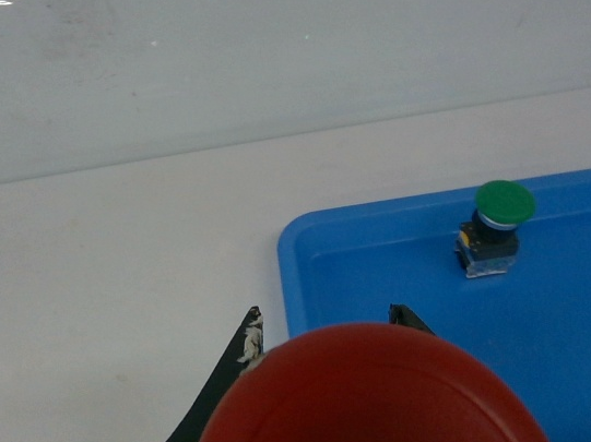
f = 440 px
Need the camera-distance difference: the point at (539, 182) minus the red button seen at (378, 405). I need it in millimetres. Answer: Around 309 millimetres
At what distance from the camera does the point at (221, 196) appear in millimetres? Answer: Around 437 millimetres
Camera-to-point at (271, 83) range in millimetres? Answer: Around 481 millimetres
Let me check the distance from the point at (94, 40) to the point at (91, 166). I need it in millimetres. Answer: Around 138 millimetres
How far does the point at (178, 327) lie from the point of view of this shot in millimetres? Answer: Around 344 millimetres
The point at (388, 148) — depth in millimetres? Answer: Around 467 millimetres
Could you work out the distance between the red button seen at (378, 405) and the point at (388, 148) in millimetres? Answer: Around 425 millimetres
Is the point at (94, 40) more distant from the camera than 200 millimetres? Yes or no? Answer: Yes
